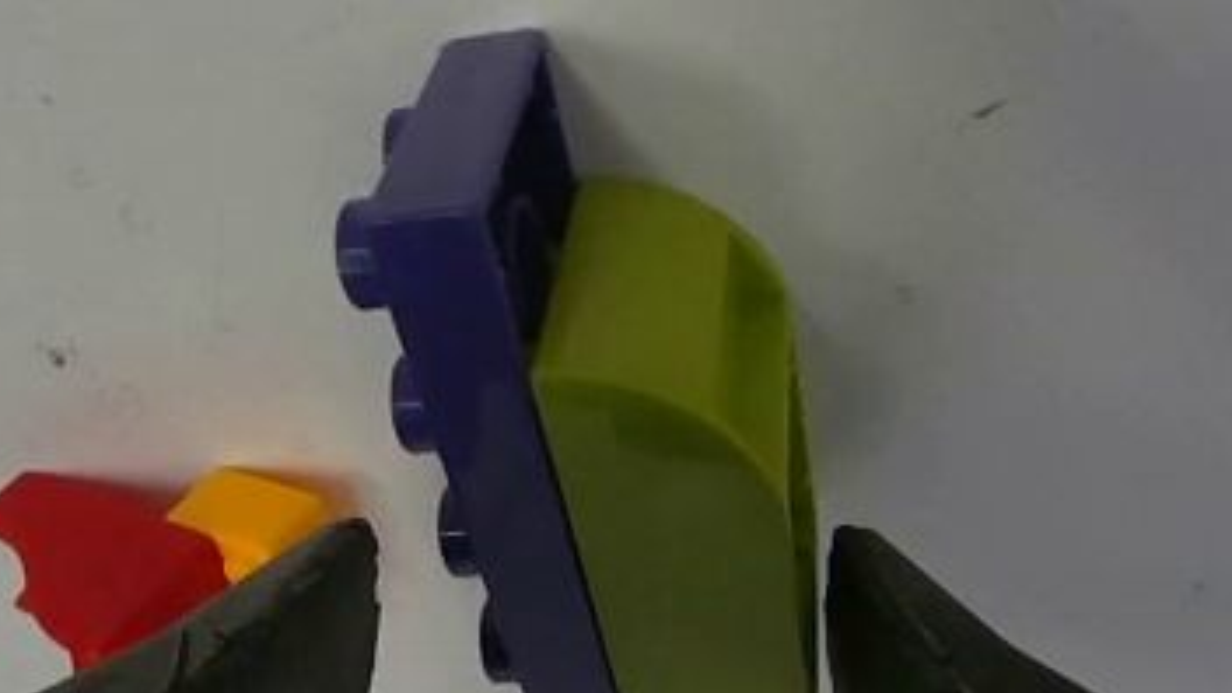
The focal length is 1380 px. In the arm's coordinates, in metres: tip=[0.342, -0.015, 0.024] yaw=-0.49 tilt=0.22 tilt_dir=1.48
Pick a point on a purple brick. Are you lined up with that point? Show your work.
Purple brick: at (449, 355)
Going straight down, the gripper lands at: (594, 551)
Gap right in the picture ≈ -0.008 m
Gap up in the picture ≈ 0.041 m
Picture right, in the arm's axes = (cos(yaw), sin(yaw)) = (cos(-0.49), sin(-0.49)) = (0.882, -0.471)
Picture up, in the arm's axes = (-sin(yaw), cos(yaw)) = (0.471, 0.882)
Move = gap right · picture right + gap up · picture up = -0.008 · (0.882, -0.471) + 0.041 · (0.471, 0.882) = (0.012, 0.040) m
Target = tip + move = (0.342, -0.015) + (0.012, 0.040) = (0.354, 0.025) m
Distance to move = √(0.012² + 0.040²) = 0.042 m
Lined up (within 0.02 m)? 0.042 ≥ 0.02, so no
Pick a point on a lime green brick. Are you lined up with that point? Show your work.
Lime green brick: at (677, 453)
Going straight down, the gripper lands at: (594, 551)
Gap right in the picture ≈ 0.010 m
Gap up in the picture ≈ 0.032 m
Picture right, in the arm's axes = (cos(yaw), sin(yaw)) = (cos(-0.49), sin(-0.49)) = (0.882, -0.471)
Picture up, in the arm's axes = (-sin(yaw), cos(yaw)) = (0.471, 0.882)
Move = gap right · picture right + gap up · picture up = 0.010 · (0.882, -0.471) + 0.032 · (0.471, 0.882) = (0.024, 0.024) m
Target = tip + move = (0.342, -0.015) + (0.024, 0.024) = (0.366, 0.009) m
Distance to move = √(0.024² + 0.024²) = 0.034 m
Lined up (within 0.02 m)? 0.034 ≥ 0.02, so no
